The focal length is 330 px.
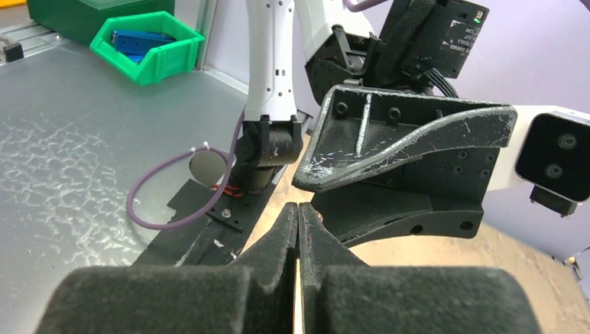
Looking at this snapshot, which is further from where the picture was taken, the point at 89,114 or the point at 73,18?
the point at 73,18

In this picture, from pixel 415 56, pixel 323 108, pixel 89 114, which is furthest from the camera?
pixel 89 114

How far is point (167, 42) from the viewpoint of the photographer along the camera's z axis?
2.295 feet

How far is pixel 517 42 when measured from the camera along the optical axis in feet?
1.925

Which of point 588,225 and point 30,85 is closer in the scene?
point 30,85

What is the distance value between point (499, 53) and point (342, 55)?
18.13 inches

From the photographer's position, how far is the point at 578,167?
176mm

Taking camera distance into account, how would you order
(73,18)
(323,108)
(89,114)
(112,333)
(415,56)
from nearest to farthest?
1. (112,333)
2. (323,108)
3. (415,56)
4. (89,114)
5. (73,18)

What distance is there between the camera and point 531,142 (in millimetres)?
192

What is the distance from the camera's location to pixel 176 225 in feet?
1.481

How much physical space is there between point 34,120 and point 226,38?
0.398 meters

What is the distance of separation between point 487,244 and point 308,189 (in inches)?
28.36

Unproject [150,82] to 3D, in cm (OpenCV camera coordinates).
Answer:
(-28.7, -16.7, 66.8)

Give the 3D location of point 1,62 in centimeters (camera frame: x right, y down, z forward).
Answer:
(-50.1, -17.9, 57.5)

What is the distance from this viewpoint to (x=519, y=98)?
0.638 meters

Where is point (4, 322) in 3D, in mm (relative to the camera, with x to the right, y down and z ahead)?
(-288, 154, 328)

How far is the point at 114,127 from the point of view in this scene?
55.7cm

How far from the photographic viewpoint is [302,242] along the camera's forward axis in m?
0.095

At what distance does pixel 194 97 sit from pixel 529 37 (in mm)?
639

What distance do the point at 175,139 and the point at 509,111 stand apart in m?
0.530

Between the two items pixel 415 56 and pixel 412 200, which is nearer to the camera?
pixel 412 200

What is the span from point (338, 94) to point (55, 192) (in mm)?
431

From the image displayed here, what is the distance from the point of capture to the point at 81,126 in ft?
1.754
